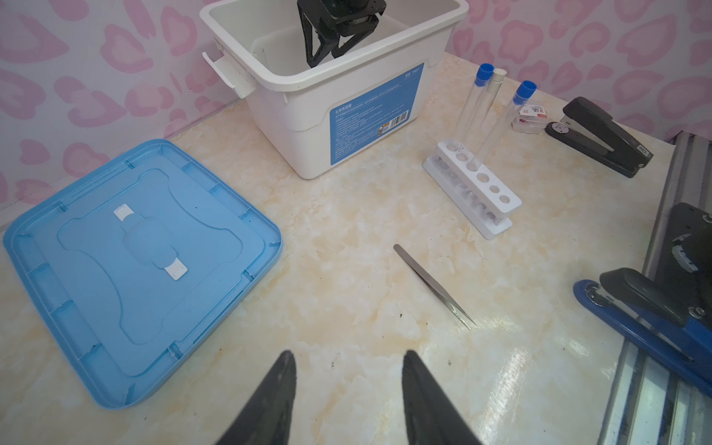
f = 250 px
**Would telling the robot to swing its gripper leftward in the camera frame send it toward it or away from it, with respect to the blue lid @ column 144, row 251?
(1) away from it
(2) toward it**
2

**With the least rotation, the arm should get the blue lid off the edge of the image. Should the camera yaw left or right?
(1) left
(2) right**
2

